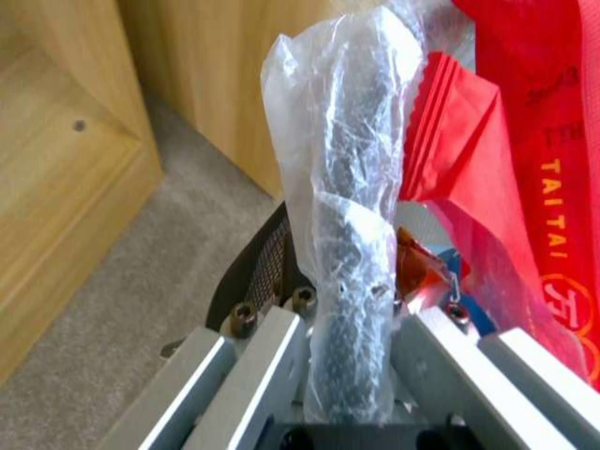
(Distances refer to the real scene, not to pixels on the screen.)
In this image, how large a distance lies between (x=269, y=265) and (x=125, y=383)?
1.212 ft

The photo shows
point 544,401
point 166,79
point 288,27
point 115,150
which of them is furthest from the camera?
point 166,79

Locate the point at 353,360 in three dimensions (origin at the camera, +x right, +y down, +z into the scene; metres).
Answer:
(0.016, 0.029, 0.089)

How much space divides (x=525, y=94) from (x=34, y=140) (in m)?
0.491

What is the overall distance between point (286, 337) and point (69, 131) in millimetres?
433

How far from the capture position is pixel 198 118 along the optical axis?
19.65 inches

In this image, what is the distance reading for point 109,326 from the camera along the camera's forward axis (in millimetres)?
411

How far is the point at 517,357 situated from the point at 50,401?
0.487m

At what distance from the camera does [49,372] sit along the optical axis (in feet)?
1.244

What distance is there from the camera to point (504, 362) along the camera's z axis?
0.079 meters

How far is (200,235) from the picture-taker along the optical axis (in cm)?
47.8

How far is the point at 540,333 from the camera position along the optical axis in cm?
12.5

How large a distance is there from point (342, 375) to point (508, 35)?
11.4 centimetres

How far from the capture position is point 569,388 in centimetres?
6.8

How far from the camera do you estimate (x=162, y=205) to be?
47.8 cm

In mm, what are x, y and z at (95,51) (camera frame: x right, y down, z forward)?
(-220, -143, 325)

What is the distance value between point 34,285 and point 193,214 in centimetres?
20.7

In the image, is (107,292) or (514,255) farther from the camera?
(107,292)

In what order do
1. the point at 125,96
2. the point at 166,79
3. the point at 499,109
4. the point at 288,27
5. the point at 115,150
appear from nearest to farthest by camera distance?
the point at 499,109, the point at 288,27, the point at 125,96, the point at 115,150, the point at 166,79

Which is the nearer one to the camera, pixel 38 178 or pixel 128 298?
pixel 38 178

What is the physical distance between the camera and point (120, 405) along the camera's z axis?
386 millimetres

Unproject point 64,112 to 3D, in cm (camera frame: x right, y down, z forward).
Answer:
(-30.5, -11.2, 39.1)

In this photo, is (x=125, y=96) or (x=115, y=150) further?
(x=115, y=150)
